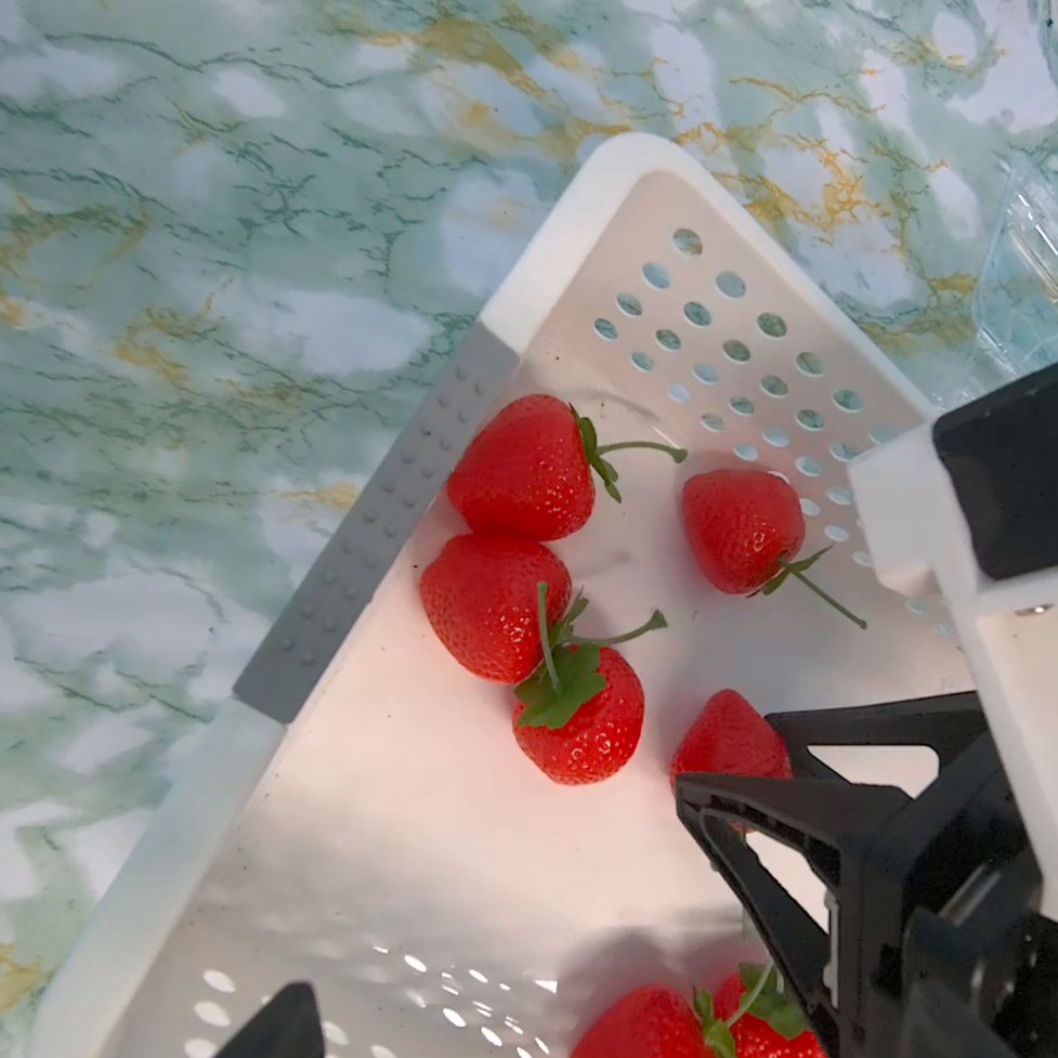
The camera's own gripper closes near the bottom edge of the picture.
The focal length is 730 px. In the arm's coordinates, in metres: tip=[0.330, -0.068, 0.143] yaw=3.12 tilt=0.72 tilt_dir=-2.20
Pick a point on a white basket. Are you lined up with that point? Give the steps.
White basket: pixel (364, 854)
Spot straight below the gripper: (395, 844)
Gap right in the image ≈ -0.008 m
Gap up in the image ≈ -0.001 m
Image right, in the arm's axes = (cos(yaw), sin(yaw)) = (cos(3.12), sin(3.12)) = (-1.000, 0.022)
Image up, in the arm's axes = (-sin(yaw), cos(yaw)) = (-0.022, -1.000)
Move = gap right × image right + gap up × image up = -0.008 × (-1.000, 0.022) + (-0.001) × (-0.022, -1.000) = (0.008, 0.001) m
Goal = tip + move = (0.330, -0.068) + (0.008, 0.001) = (0.338, -0.067) m
Distance to move = √(0.008² + 0.001²) = 0.008 m
Lined up (within 0.02 m)? 0.008 < 0.02, so yes
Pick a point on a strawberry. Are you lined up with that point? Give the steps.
Strawberry: pixel (531, 462)
Spot straight below the gripper: (395, 844)
Gap right in the image ≈ 0.028 m
Gap up in the image ≈ 0.102 m
Image right, in the arm's axes = (cos(yaw), sin(yaw)) = (cos(3.12), sin(3.12)) = (-1.000, 0.022)
Image up, in the arm's axes = (-sin(yaw), cos(yaw)) = (-0.022, -1.000)
Move = gap right × image right + gap up × image up = 0.028 × (-1.000, 0.022) + 0.102 × (-0.022, -1.000) = (-0.030, -0.101) m
Goal = tip + move = (0.330, -0.068) + (-0.030, -0.101) = (0.300, -0.169) m
Distance to move = √((-0.030)² + (-0.101)²) = 0.105 m
Lined up (within 0.02 m)? 0.105 ≥ 0.02, so no
